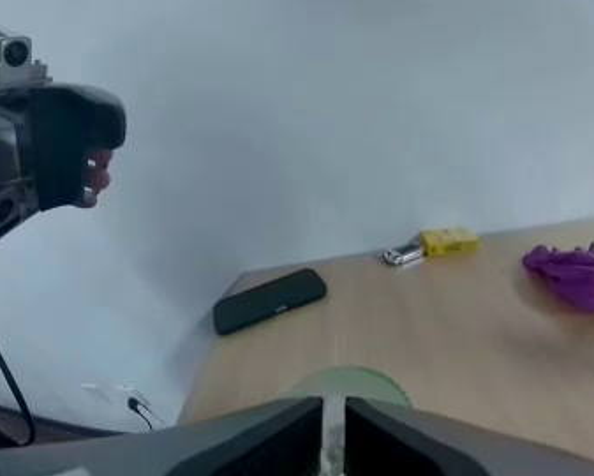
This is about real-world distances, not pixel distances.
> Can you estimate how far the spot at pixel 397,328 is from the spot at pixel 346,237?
21.8 cm
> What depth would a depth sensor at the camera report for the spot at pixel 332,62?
37.1 cm
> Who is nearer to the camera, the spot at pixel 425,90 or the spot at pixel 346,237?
the spot at pixel 425,90
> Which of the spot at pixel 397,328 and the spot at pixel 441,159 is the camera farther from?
the spot at pixel 441,159
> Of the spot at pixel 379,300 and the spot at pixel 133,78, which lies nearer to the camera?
the spot at pixel 379,300
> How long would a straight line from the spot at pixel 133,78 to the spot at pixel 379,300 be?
53.7 cm
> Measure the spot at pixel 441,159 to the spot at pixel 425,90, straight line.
11.5 cm
